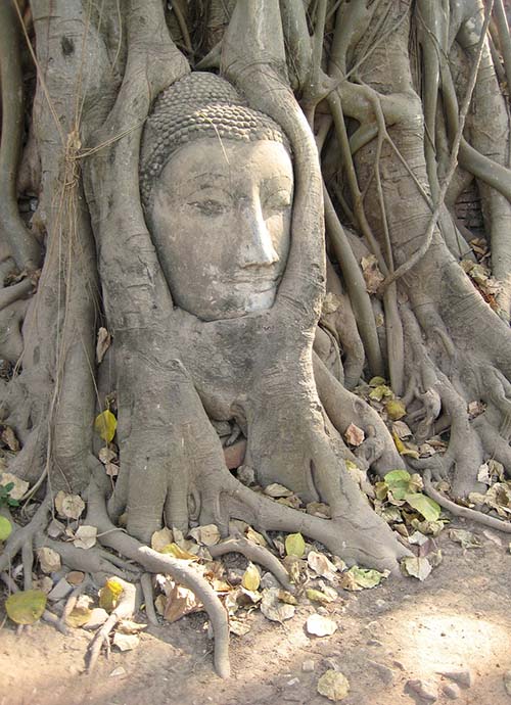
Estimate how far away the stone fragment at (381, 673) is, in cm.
215.8
